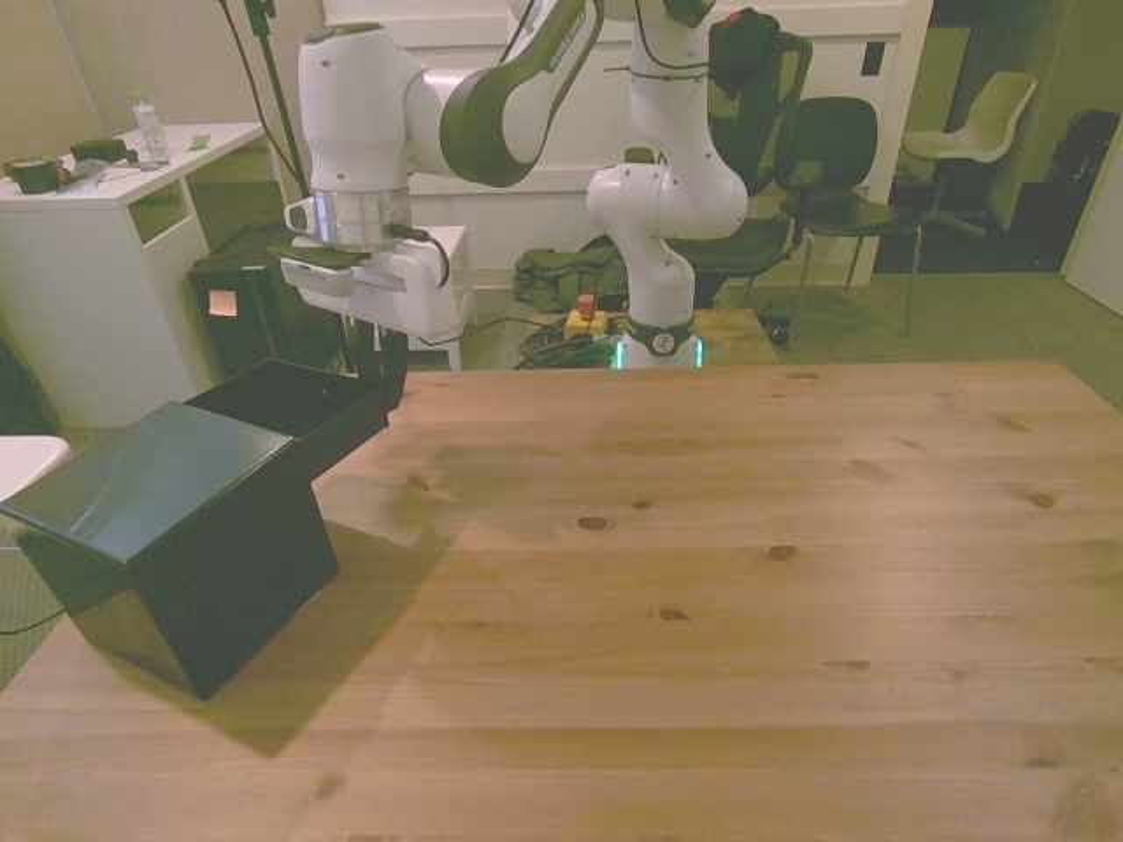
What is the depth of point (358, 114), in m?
0.565
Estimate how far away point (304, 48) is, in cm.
55.8
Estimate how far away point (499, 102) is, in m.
0.571
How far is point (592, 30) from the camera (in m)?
0.670
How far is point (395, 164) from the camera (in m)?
0.605
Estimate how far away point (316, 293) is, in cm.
69.5
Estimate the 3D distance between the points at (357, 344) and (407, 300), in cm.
11.1
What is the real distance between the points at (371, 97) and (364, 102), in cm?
0.8
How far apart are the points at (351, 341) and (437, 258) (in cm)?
16.0
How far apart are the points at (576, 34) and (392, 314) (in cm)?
31.8
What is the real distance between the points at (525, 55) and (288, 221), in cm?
27.2
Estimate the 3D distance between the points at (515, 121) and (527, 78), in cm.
4.5
